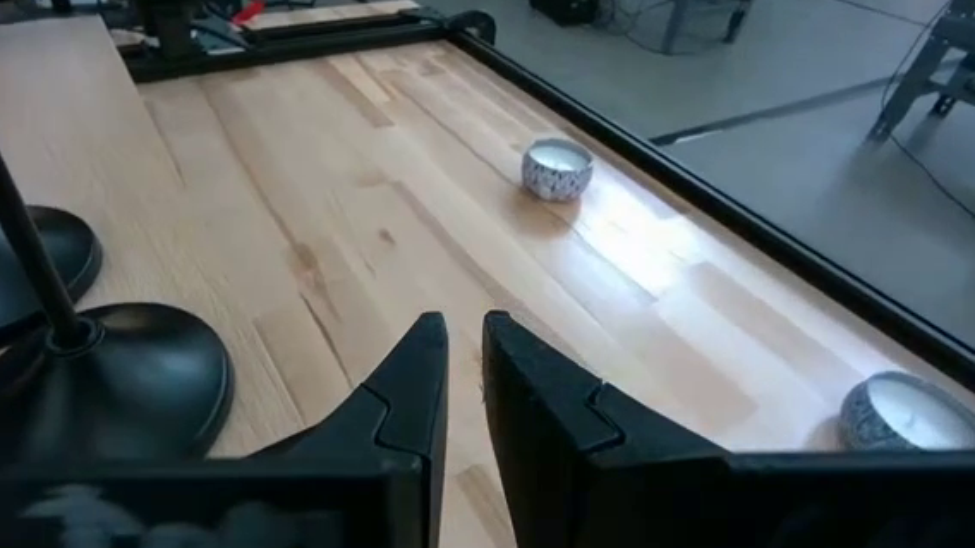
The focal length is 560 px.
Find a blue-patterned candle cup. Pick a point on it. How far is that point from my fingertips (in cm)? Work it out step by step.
Where the fingertips would meet: pixel (476, 344), depth ~ 10.9 cm
Blue-patterned candle cup: pixel (557, 164), depth ~ 49.2 cm
Ahead = object depth - fingertip depth = 49.2 - 10.9 = 38.3 cm
Right of the fingertips ~ 10.8 cm
Down from the fingertips ~ -9.3 cm
Straight-line distance = sqrt(ahead**2 + right**2 + down**2) = sqrt(38.3**2 + 10.8**2 + (-9.3)**2) = 40.9 cm
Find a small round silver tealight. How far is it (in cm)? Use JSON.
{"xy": [900, 414], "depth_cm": 30.8}
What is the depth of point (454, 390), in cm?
34.3
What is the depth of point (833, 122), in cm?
265.3
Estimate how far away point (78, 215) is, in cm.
22.0
